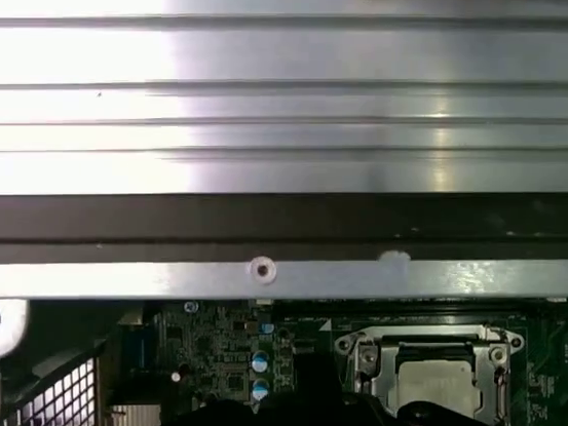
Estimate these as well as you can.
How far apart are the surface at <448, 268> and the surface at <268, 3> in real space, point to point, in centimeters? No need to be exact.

22

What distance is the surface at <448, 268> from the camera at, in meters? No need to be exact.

0.07

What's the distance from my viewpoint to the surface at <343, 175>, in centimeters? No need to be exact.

25

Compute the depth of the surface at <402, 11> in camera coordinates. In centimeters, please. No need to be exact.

24

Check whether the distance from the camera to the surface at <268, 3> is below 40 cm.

yes

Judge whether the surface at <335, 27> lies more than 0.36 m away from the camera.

no

